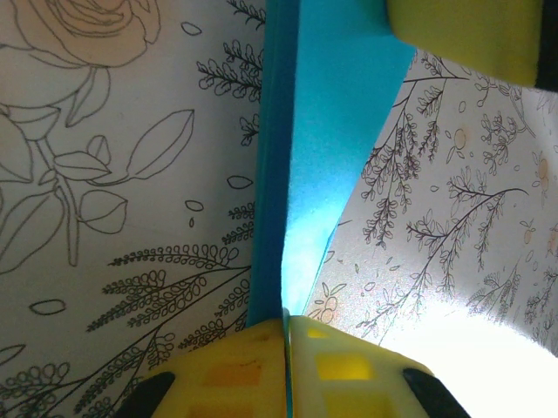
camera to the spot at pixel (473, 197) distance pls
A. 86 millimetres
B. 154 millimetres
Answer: B. 154 millimetres
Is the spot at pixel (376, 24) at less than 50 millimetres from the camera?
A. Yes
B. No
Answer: B. No
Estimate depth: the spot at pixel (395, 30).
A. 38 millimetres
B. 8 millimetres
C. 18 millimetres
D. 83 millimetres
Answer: D. 83 millimetres
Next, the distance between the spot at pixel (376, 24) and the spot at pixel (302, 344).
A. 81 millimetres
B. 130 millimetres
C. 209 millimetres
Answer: A. 81 millimetres
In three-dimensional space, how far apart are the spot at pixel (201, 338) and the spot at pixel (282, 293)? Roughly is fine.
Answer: 24 millimetres
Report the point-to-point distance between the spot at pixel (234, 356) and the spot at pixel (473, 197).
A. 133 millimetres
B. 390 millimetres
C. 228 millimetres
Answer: A. 133 millimetres
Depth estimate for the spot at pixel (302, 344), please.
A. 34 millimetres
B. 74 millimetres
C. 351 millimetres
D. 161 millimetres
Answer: B. 74 millimetres
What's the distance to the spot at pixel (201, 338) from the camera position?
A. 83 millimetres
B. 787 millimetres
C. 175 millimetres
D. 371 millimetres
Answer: A. 83 millimetres
